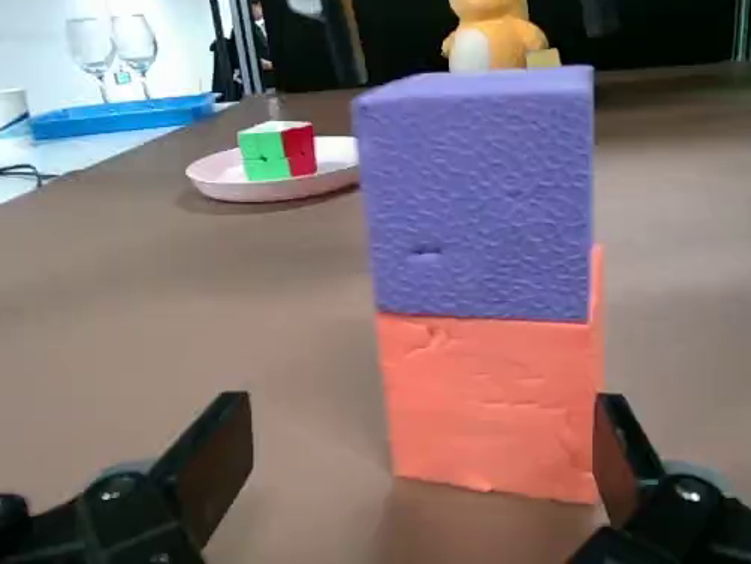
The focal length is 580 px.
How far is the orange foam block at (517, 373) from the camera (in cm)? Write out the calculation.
Physical size ≈ 6.4 cm
Endpoints: (381, 372), (599, 375)
Size in the image = sqrt((599 - 381)^2 + (375 - 372)^2) = 218 px
Depth = focal length * physical size / size in the image = 580 * 6.4 / 218 = 17.0 cm
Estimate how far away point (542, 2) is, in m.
1.315
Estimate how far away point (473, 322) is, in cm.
16.1
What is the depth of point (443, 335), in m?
0.165
